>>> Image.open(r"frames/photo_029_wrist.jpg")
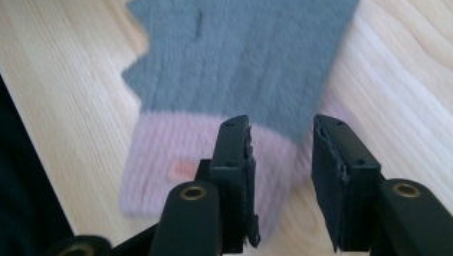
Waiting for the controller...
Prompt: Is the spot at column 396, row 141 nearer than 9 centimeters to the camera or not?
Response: nope

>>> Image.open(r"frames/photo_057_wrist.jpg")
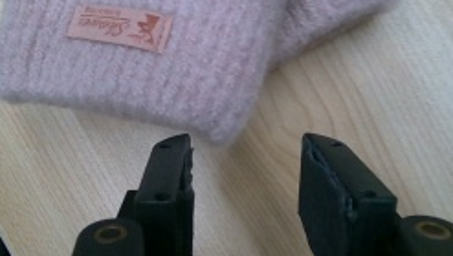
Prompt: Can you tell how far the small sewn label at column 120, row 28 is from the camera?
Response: 10.6 centimeters

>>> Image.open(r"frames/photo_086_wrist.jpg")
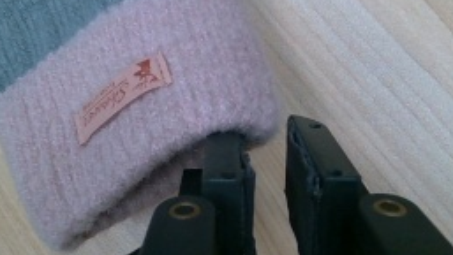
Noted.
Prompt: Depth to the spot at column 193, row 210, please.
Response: 7.1 centimeters

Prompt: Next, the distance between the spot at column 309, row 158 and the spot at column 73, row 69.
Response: 8.9 centimeters

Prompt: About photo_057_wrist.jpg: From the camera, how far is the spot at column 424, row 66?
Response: 13.3 centimeters

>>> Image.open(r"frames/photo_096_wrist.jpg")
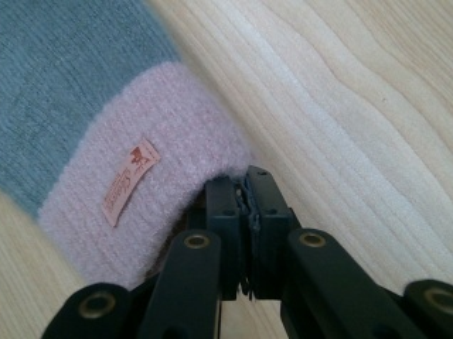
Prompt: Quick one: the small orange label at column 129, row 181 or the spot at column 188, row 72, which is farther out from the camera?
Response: the spot at column 188, row 72

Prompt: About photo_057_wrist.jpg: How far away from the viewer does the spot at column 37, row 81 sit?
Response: 10.9 centimeters

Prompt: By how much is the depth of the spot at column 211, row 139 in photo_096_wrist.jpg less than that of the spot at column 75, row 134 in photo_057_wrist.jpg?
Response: 3.5 centimeters

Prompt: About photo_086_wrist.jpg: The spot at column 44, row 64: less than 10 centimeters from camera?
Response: nope

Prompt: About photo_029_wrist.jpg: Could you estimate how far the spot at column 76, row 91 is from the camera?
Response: 20.3 centimeters

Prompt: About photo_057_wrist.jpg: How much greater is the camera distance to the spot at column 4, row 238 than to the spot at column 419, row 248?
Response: 8.0 centimeters

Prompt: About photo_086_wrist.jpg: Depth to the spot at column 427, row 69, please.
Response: 14.2 centimeters

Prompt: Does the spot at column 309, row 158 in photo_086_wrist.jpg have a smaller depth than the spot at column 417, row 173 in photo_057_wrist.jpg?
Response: yep

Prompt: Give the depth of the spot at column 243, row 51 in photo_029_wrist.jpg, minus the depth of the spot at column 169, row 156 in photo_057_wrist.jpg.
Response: 8.4 centimeters

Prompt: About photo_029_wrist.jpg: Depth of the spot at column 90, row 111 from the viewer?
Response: 19.9 centimeters

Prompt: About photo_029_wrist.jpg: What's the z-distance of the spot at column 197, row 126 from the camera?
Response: 17.0 centimeters

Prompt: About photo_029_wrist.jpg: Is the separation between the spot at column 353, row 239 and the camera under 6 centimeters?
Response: nope

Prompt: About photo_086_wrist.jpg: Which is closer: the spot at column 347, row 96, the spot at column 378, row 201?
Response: the spot at column 378, row 201

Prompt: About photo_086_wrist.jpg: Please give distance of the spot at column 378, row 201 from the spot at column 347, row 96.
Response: 7.6 centimeters

